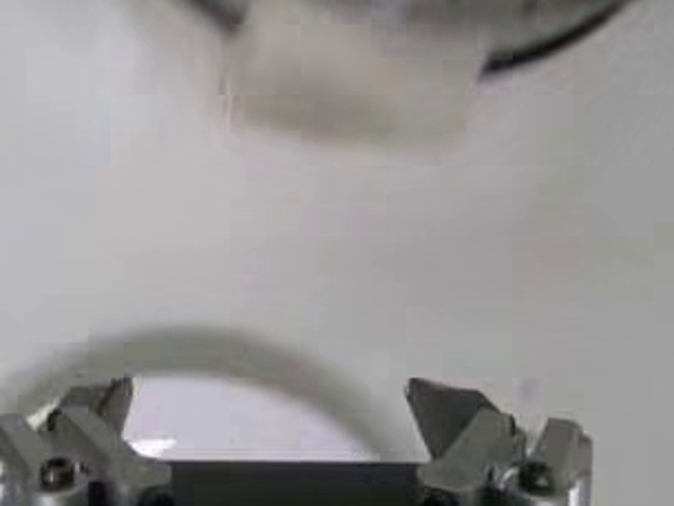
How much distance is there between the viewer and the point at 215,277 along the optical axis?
43.1cm

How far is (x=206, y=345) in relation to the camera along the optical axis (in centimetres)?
42.8

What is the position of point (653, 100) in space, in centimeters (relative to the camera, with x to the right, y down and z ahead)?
(20.5, -10.1, 50.9)

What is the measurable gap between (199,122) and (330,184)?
3.46 inches

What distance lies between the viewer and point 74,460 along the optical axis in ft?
0.51

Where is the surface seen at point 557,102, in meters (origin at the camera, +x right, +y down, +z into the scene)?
(0.140, -0.097, 0.492)

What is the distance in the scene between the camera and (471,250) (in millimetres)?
472

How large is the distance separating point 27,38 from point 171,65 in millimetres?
86

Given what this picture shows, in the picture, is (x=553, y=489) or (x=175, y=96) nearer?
(x=553, y=489)

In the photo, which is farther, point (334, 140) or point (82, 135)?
point (334, 140)

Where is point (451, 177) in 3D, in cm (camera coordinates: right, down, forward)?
(7.0, -4.7, 47.1)

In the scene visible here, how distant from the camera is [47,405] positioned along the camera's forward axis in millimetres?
399

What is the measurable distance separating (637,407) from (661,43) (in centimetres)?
23.9

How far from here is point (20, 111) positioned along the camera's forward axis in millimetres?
407

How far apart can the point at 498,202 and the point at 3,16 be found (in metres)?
0.32

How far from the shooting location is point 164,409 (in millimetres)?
403

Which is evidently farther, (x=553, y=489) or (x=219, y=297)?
(x=219, y=297)

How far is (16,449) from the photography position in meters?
0.15

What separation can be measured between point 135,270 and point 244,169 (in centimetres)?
8.9

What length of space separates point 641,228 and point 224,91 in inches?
11.15

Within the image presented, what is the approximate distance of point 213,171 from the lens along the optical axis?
43.4 centimetres

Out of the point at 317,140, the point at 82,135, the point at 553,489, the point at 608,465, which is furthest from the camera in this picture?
the point at 608,465

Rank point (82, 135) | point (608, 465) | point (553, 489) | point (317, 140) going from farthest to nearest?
1. point (608, 465)
2. point (317, 140)
3. point (82, 135)
4. point (553, 489)
